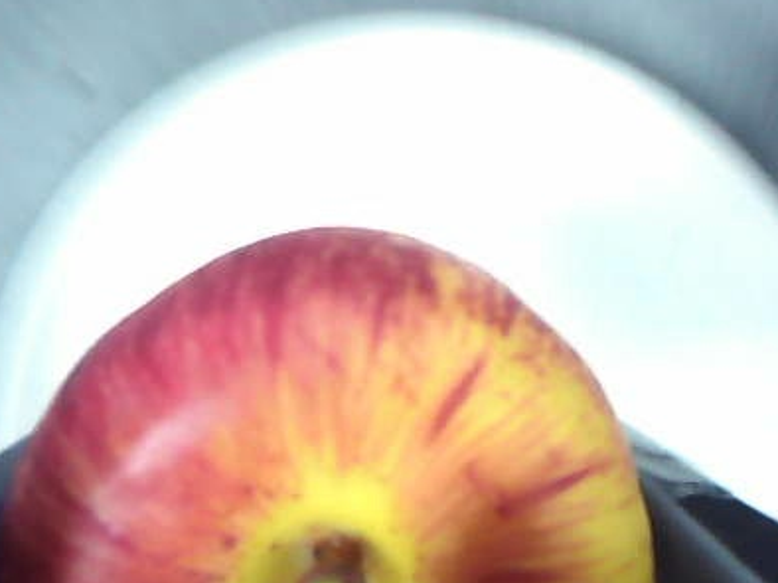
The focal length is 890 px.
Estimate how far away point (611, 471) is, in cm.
8.9
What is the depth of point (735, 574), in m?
0.088
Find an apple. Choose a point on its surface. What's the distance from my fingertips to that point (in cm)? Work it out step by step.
Where the fingertips would meet: pixel (334, 426), depth: about 13.4 cm
Apple: pixel (334, 449), depth: about 8.3 cm
Forward = object depth - fingertip depth = 8.3 - 13.4 = -5.1 cm
Right of the fingertips: about 0.0 cm
Down from the fingertips: about -0.8 cm
Distance = sqrt(forward^2 + right^2 + down^2) = sqrt((-5.1)^2 + 0.0^2 + (-0.8)^2) = 5.2 cm
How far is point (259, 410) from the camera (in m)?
0.083
